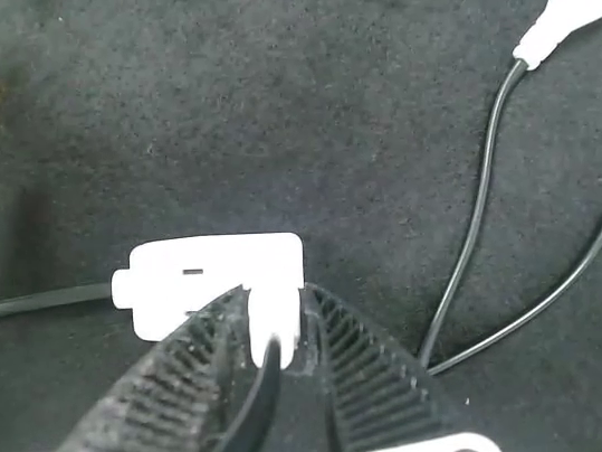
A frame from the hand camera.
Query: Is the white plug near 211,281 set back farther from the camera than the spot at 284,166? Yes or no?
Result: No
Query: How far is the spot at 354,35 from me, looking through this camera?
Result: The depth is 6.4 inches.
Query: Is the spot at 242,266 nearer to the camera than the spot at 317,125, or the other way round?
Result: Looks like the spot at 242,266.
